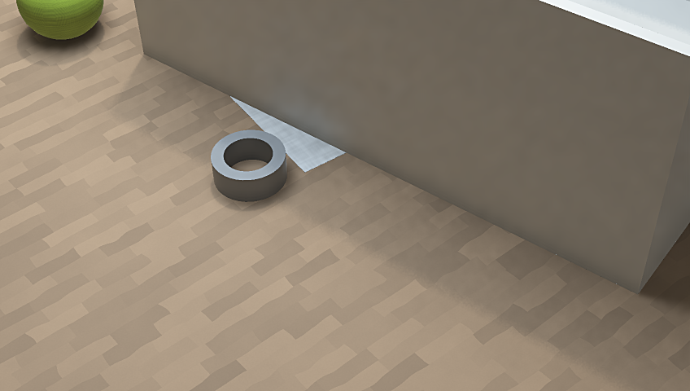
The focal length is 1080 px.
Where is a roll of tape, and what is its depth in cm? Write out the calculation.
Pixel: (249, 180)
Opposite edges: (212, 168), (285, 163)
Apparent size = √((285 - 212)² + (168 - 163)²) = 73 px
True size ≈ 4.6 cm
Distance = focal length × true size / apparent size = 1080 × 4.6 / 73 = 68.1 cm
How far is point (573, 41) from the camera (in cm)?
55.3
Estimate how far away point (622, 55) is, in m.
0.539
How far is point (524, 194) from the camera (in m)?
0.641
